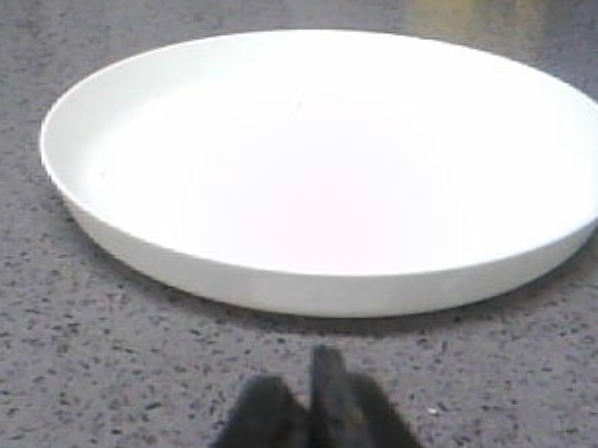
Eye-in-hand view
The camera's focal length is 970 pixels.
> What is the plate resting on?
a grey speckled surface
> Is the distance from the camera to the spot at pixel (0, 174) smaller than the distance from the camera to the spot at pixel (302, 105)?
yes
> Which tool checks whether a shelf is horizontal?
a spirit level
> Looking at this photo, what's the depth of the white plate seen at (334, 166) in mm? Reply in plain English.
Somewhere near 329 millimeters.
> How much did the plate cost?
The photo doesn't show what the plate cost, so I can't tell.
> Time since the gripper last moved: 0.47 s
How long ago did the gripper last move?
The gripper last moved 0.47 s ago.
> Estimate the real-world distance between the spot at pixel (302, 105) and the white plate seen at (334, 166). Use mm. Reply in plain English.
It comes to 52 millimeters.
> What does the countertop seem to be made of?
speckled stone or a stone-like composite
